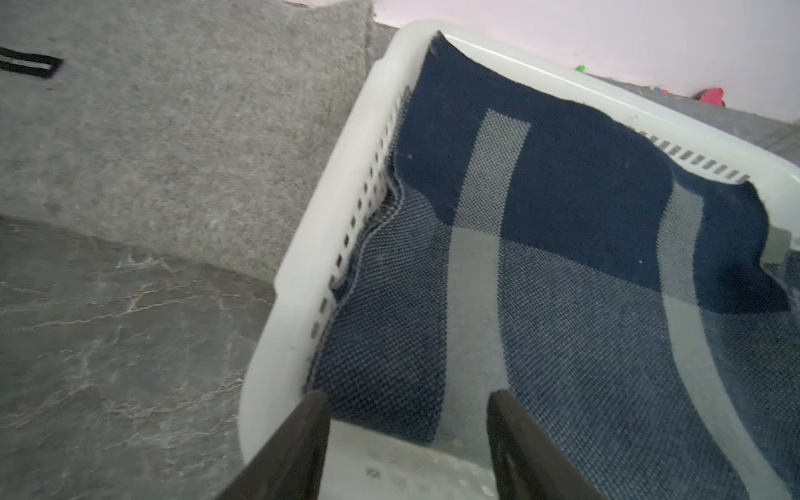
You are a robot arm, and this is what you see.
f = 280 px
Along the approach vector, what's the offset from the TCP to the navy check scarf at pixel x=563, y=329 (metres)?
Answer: The navy check scarf at pixel x=563, y=329 is 0.057 metres ahead.
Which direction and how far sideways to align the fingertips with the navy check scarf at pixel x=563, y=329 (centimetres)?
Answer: It's 9.0 centimetres to the right.
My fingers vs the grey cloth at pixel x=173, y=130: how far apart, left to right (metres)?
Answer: Approximately 0.160 metres to the left.
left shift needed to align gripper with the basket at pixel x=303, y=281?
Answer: yep
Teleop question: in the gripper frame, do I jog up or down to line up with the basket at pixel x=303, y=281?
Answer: In the tool frame, the vertical direction toward the basket at pixel x=303, y=281 is up.
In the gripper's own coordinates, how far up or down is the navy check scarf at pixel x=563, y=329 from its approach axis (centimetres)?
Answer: For the arm to point straight at the navy check scarf at pixel x=563, y=329, its up/down shift in the end effector's frame is 2.1 centimetres down.
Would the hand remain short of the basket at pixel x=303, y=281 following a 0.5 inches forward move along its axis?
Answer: yep
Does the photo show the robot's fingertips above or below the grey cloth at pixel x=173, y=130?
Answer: The robot's fingertips appear below the grey cloth at pixel x=173, y=130 in the photo.
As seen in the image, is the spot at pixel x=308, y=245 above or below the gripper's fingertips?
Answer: In the image, the spot at pixel x=308, y=245 is above the gripper's fingertips.
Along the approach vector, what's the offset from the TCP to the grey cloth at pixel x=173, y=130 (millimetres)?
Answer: The grey cloth at pixel x=173, y=130 is 147 millimetres ahead.
